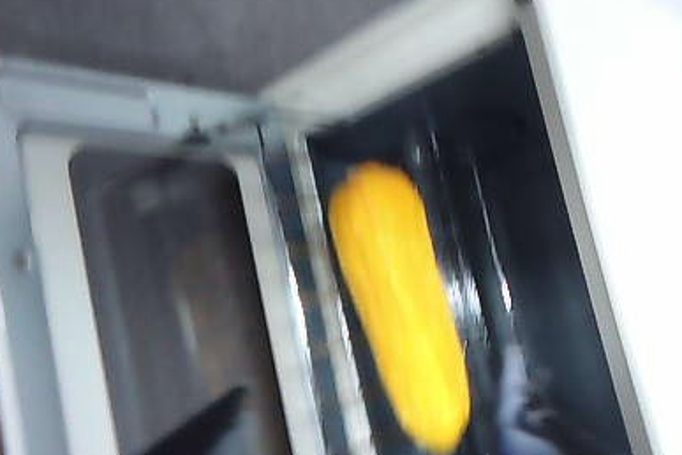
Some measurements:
how far forward must the claw go to be level with the corn located at x=402, y=307

I'd say 8 inches.

